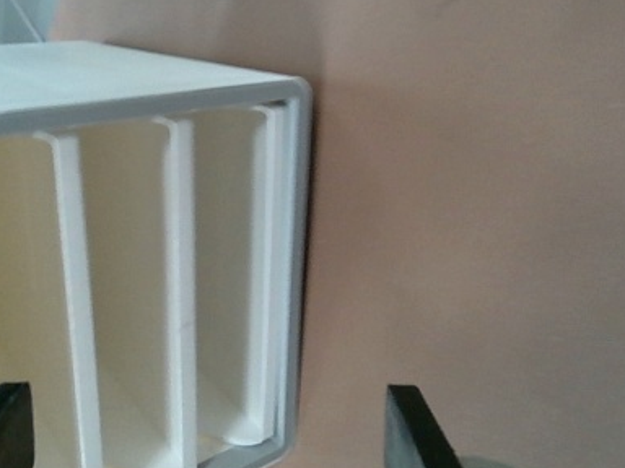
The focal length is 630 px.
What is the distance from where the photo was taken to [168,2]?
0.513m

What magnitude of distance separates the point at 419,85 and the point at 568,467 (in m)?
0.197

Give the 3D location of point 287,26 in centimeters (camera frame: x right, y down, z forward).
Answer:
(-1.7, -13.6, 40.5)

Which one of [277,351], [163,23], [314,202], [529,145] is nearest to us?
[529,145]

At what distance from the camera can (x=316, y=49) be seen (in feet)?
1.272

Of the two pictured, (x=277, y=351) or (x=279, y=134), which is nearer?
(x=279, y=134)

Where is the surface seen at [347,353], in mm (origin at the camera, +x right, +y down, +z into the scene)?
(21, 76, 419)

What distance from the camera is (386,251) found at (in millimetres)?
375

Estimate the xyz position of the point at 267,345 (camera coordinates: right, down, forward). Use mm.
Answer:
(-32, 76, 443)

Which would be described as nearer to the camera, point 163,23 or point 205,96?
point 205,96

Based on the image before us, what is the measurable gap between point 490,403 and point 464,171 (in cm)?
12.0

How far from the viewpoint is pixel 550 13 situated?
27.4 cm

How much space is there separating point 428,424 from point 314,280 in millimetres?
295

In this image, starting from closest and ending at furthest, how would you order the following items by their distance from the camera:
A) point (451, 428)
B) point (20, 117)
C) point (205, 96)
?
point (20, 117)
point (205, 96)
point (451, 428)

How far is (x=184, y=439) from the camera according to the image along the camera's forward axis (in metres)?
0.422

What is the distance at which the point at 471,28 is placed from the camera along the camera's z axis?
11.99 inches

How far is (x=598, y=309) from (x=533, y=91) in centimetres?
9.9

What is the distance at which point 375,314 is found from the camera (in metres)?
0.392

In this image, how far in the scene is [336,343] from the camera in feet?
1.398

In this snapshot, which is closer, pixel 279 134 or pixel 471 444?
pixel 471 444

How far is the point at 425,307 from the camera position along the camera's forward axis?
0.360 metres

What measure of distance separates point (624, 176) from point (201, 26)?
1.096 ft
